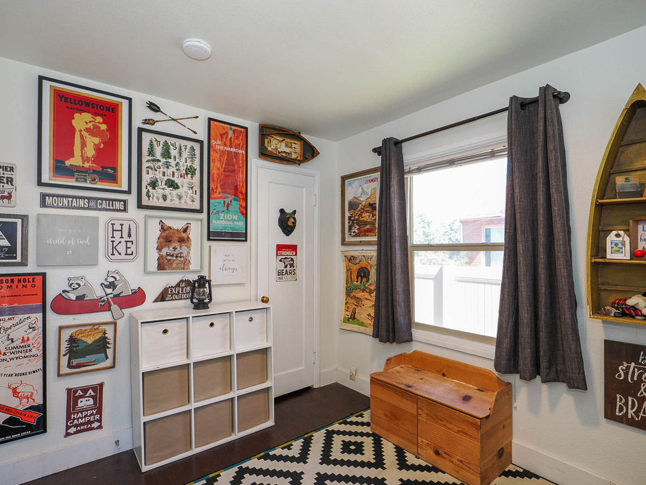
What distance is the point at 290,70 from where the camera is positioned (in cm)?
219

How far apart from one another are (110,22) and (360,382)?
3.20 meters

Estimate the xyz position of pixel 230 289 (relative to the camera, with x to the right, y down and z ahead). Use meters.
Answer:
(-0.77, 0.40, 2.87)

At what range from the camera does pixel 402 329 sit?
2745 mm

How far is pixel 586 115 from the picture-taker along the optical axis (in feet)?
6.43

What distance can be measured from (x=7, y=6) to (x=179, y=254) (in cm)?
160

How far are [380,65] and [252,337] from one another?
207 centimetres

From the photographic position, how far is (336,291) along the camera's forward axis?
3.59 metres

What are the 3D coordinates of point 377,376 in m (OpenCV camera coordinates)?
(0.40, 0.99, 2.53)

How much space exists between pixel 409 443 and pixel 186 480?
4.65 ft

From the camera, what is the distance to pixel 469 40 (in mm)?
1887

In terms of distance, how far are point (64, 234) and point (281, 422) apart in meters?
2.04

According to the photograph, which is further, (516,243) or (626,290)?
(516,243)

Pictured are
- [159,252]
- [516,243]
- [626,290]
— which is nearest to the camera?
[626,290]

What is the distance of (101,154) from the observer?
7.59 ft

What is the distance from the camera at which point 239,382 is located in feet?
8.37

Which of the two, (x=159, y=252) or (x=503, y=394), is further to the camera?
(x=159, y=252)

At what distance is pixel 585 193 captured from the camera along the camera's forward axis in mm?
1953

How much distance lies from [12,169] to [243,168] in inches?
58.7

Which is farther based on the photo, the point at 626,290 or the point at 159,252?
the point at 159,252

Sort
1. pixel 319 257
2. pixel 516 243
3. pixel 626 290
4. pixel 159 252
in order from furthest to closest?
pixel 319 257
pixel 159 252
pixel 516 243
pixel 626 290

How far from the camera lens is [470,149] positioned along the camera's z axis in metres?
2.48

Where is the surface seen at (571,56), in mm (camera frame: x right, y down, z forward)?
(1431, -1069, 2021)
